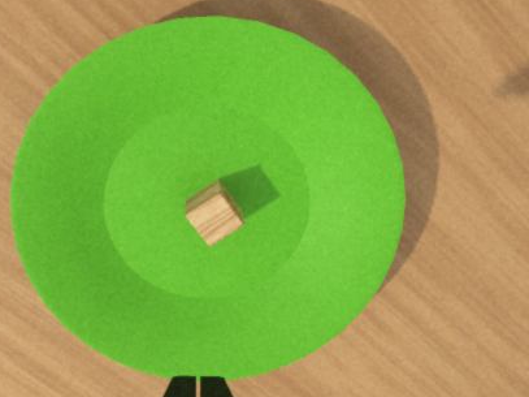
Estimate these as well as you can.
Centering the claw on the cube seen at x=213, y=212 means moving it 0.6 cm to the right and 0.8 cm up.
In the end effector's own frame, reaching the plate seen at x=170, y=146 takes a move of 1.3 cm to the left, 3.5 cm up and 12.5 cm forward.
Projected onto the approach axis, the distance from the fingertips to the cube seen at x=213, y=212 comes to 10.7 cm.
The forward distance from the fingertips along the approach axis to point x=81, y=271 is 11.9 cm.
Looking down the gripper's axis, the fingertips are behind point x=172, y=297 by 12.9 cm.
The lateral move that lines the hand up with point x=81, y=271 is 5.8 cm to the left.
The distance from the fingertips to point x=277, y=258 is 13.7 cm.
